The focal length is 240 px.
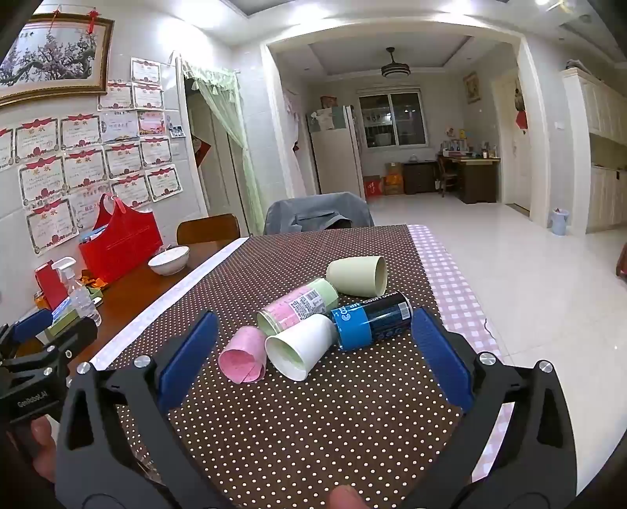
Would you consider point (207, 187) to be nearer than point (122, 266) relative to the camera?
No

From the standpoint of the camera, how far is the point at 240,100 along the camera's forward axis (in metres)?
2.264

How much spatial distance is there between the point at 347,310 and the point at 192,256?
778mm

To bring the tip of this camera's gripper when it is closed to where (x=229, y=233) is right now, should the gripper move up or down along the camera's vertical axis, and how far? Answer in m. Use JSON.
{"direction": "up", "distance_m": 0.079}

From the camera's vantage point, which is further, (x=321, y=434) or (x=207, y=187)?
(x=207, y=187)

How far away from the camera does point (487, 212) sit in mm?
2832

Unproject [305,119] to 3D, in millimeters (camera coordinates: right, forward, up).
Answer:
(-157, 3634, 2024)

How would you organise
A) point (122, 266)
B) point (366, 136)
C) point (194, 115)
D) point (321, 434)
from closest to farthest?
point (321, 434) → point (122, 266) → point (194, 115) → point (366, 136)

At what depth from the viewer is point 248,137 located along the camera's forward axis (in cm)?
239.7

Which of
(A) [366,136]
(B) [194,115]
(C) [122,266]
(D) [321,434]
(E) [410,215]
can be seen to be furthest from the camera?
(A) [366,136]

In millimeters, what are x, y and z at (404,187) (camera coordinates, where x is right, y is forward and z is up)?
(1809, 4598, 1106)

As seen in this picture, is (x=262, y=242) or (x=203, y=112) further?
(x=203, y=112)

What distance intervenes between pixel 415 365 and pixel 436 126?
17.717ft

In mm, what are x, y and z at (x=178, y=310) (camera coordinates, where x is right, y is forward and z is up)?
(-335, 508, -167)

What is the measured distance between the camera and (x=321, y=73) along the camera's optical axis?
3695 millimetres

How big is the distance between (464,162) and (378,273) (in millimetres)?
3774

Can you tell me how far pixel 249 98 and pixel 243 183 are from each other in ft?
3.187

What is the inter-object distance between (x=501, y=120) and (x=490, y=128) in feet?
1.271

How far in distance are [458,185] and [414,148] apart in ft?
4.781

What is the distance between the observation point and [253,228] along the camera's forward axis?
2719mm

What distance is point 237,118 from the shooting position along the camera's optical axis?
221.0 cm

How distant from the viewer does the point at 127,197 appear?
3.418 feet

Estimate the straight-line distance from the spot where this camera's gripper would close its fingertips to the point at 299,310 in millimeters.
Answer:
248

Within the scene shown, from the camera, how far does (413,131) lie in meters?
4.490

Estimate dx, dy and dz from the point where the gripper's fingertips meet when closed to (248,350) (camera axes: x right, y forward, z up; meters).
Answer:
(-0.089, 0.160, -0.106)

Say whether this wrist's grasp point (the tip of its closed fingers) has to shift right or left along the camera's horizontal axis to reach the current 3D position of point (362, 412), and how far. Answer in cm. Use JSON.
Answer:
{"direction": "right", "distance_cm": 5.5}

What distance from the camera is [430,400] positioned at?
0.218 meters
